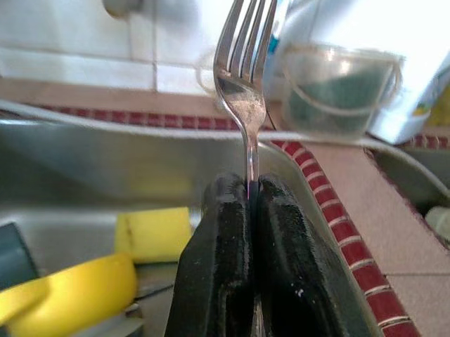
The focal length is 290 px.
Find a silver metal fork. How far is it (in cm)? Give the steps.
Pixel: (238, 69)
Endpoints: (218, 95), (264, 100)
Apparent size = sqrt((264 - 218)^2 + (100 - 95)^2) = 46 px
True size: about 1.9 cm
Distance from the camera = focal length * true size / apparent size = 290 * 1.9 / 46 = 12.0 cm
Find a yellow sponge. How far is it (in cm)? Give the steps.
Pixel: (155, 235)
Endpoints: (150, 210), (155, 262)
Apparent size = sqrt((155 - 150)^2 + (262 - 210)^2) = 52 px
True size: about 6.5 cm
Distance from the camera = focal length * true size / apparent size = 290 * 6.5 / 52 = 36.2 cm
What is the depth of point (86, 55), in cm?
34.3
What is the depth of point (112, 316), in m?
0.24
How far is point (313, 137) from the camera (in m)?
0.31
